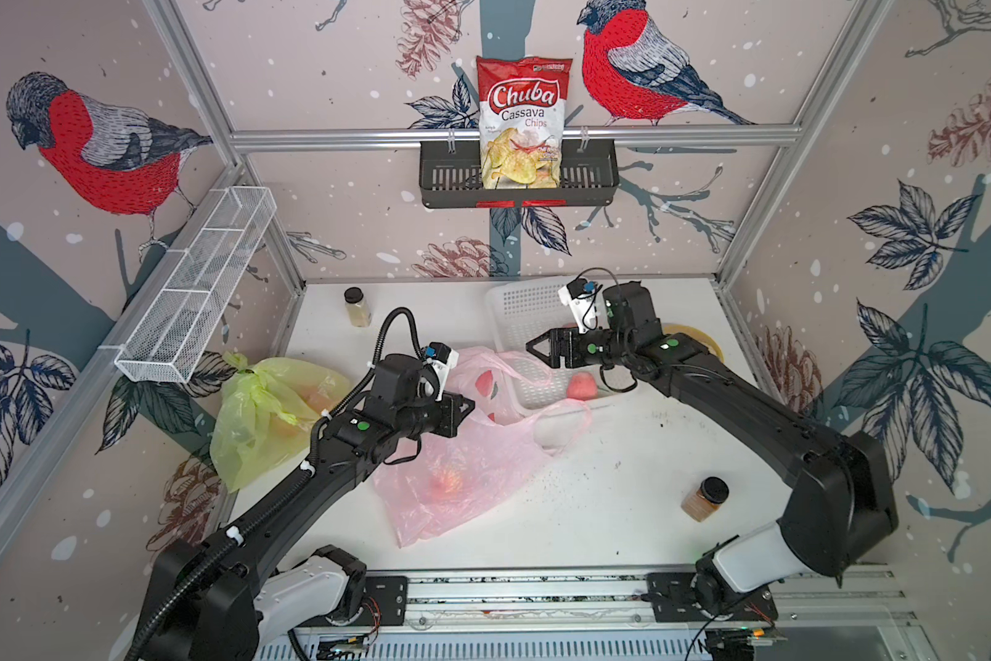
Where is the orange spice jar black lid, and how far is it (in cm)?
(715, 491), 75.7 cm
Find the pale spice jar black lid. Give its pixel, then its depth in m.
(354, 295), 1.068 m
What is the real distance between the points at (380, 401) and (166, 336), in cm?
38.9
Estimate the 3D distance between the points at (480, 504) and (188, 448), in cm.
55.5
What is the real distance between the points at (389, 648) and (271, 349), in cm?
74.6
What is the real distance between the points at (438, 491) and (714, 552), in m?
0.450
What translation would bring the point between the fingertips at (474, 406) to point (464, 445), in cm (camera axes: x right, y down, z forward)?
-1.9, 7.6, 2.0
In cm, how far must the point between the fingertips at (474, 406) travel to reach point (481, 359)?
10.2
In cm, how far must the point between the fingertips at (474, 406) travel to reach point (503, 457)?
11.2
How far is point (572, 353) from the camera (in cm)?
71.9
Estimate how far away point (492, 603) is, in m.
0.758
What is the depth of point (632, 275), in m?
1.252
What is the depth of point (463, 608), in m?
0.744
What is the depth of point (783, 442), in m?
0.469
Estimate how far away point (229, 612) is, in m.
0.386
